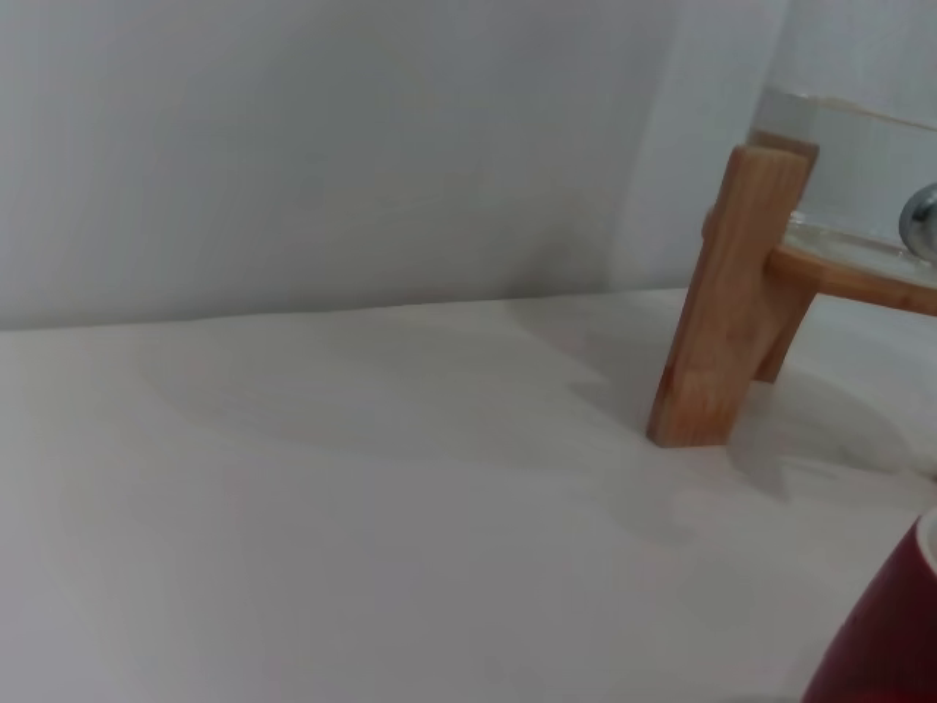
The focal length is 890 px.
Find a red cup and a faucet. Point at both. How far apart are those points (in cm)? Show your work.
Red cup: at (886, 637), depth: about 20.4 cm
Faucet: at (923, 220), depth: about 36.3 cm
Offset in the image plane: about 14.9 cm
Depth offset = 36.3 - 20.4 = 15.9 cm
Straight-line distance = sqrt(offset in the image plane^2 + depth offset^2) = sqrt(14.9^2 + 15.9^2) = 21.8 cm
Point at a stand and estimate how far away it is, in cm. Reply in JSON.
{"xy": [725, 308], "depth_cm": 40.3}
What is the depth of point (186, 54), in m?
0.413
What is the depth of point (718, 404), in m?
0.427
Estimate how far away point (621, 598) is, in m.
0.310
